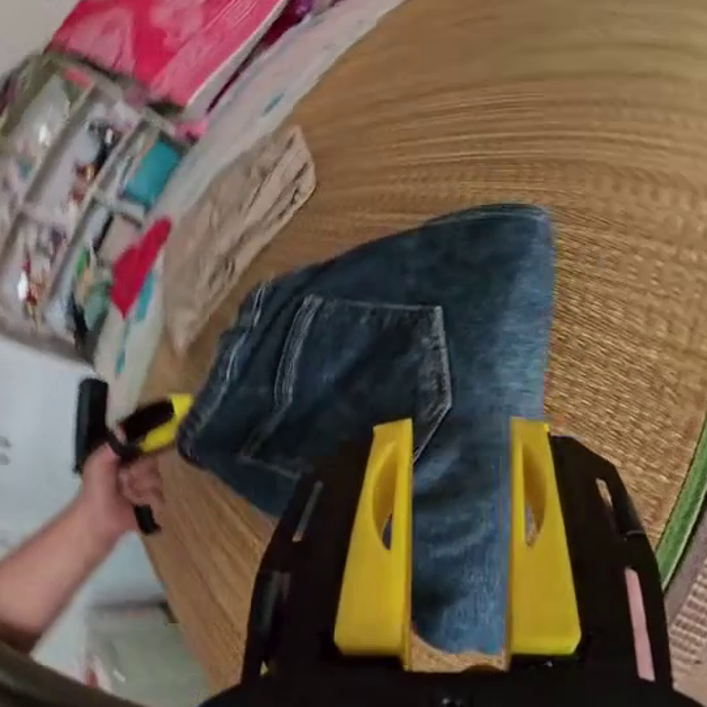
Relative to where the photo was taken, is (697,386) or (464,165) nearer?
(697,386)

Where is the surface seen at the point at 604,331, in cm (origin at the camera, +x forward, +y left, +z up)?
(24.0, -18.5, 2.4)

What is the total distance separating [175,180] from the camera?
1845 millimetres

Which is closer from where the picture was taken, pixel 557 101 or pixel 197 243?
pixel 557 101

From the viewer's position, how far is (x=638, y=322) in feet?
0.737

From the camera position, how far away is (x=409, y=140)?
51.5cm

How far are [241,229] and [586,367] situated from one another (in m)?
0.631

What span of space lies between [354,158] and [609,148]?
1.324 feet

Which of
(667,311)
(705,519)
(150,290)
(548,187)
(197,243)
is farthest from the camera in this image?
(150,290)

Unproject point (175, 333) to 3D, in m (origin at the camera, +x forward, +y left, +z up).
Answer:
(0.773, 0.375, 0.052)

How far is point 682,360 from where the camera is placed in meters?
0.194

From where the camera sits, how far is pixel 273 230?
66.6cm

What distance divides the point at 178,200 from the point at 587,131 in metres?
1.644

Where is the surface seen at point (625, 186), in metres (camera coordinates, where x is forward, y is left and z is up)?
(0.267, -0.230, 0.168)

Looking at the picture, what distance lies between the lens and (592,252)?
0.880ft

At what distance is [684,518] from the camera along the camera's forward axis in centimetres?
15.9

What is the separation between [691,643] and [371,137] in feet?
2.459

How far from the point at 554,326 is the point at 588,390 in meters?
0.061

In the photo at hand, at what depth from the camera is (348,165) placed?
600 millimetres

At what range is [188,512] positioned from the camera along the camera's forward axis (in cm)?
64.9

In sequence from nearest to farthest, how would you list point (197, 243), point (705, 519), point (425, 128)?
point (705, 519)
point (425, 128)
point (197, 243)

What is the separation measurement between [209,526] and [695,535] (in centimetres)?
66.5
